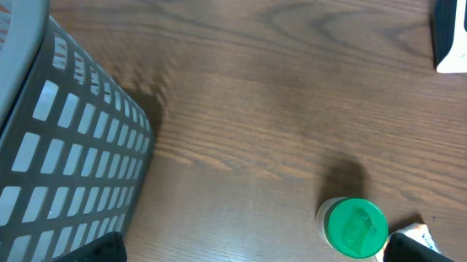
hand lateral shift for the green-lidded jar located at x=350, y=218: Right: 0.109 metres.
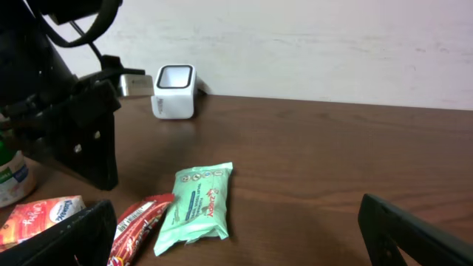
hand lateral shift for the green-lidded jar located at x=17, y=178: Left: 0.288 metres.
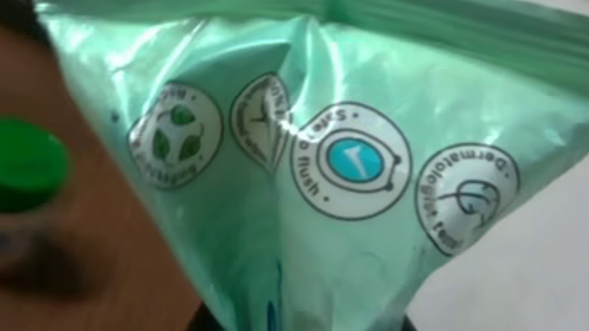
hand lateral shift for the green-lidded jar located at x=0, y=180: Left: 0.168 metres.
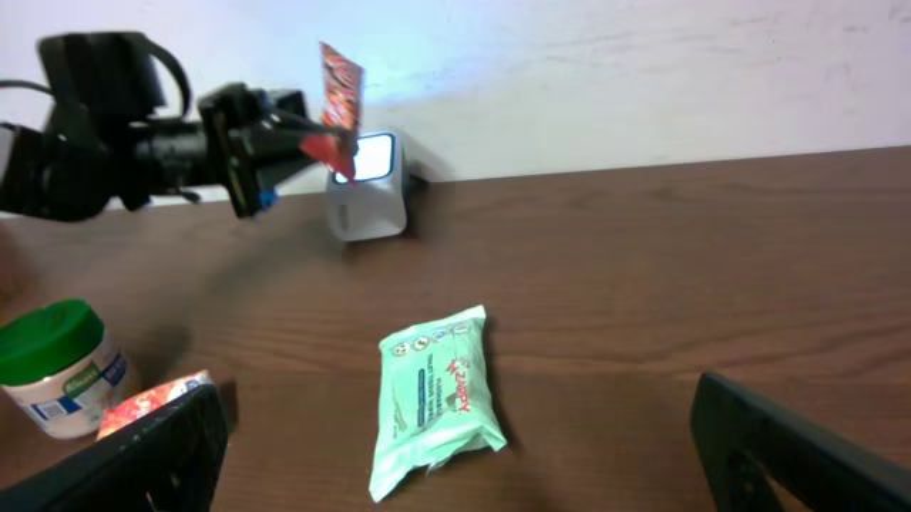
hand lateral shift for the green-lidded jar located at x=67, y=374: Left: 0.264 metres.
